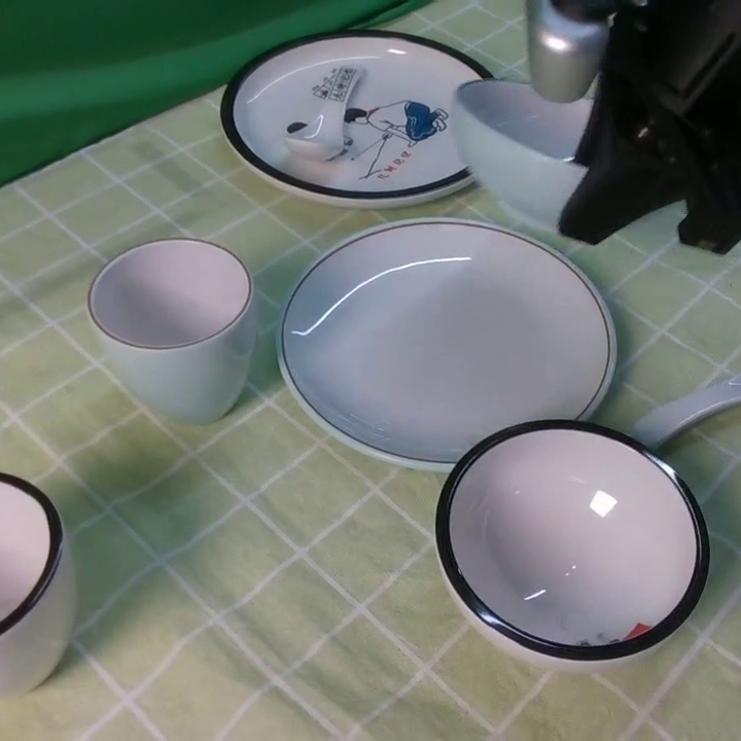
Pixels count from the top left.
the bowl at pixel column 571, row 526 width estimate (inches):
4
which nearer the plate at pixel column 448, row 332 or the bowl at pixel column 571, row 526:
bowl
